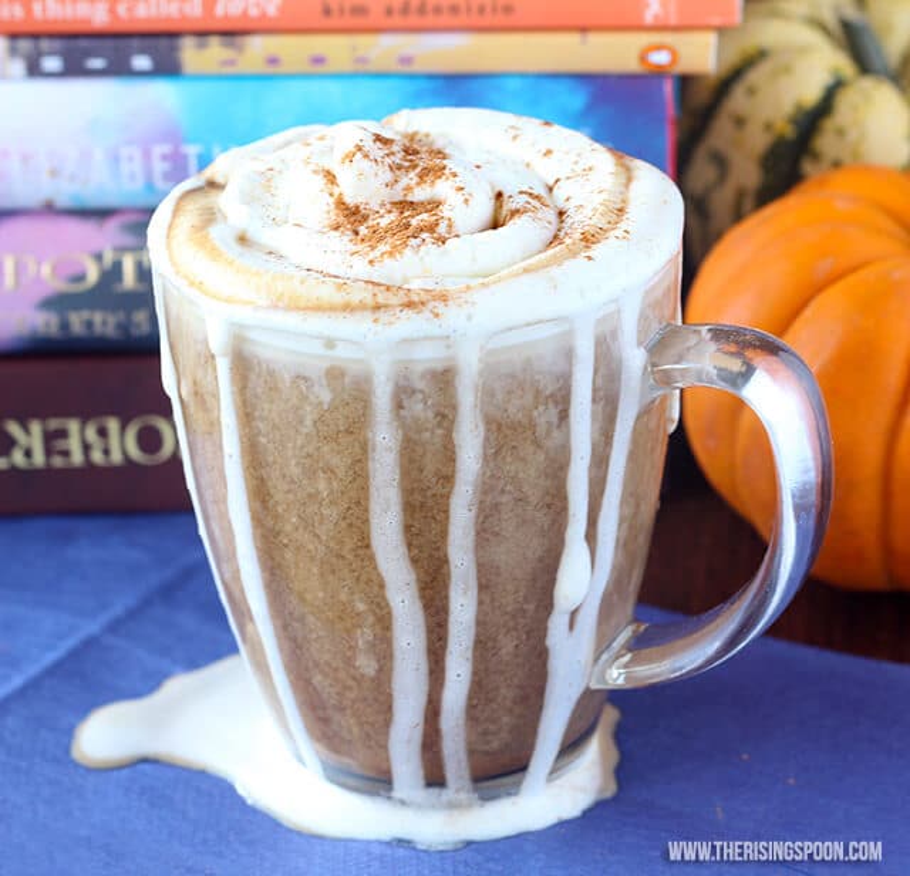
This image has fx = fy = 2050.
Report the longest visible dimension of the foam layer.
Roughly 8.9 cm.

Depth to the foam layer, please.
Roughly 34.1 cm.

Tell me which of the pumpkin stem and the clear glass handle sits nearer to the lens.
The clear glass handle.

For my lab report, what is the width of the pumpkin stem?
Roughly 0.7 cm.

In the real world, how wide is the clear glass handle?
Roughly 3.6 cm.

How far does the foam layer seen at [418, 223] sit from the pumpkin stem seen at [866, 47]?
Roughly 20.5 cm.

